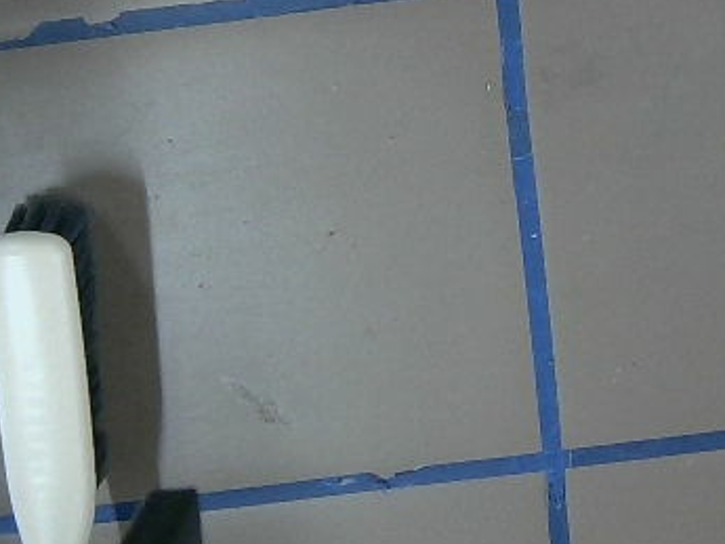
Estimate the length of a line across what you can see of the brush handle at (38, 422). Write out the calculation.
Real size ≈ 3.6 cm
Edges: (1, 427), (88, 417)
Size in the image = √((88 - 1)² + (427 - 417)²) = 88 px
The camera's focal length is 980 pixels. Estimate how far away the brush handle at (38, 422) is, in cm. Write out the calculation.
Depth = focal length × real size / size in the image = 980 × 3.6 / 88 = 40.1 cm
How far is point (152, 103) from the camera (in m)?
0.449
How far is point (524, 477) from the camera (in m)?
0.487
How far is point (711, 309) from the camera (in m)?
0.470
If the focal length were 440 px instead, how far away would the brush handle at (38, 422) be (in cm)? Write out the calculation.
Depth = focal length × real size / size in the image = 440 × 3.6 / 88 = 18.0 cm
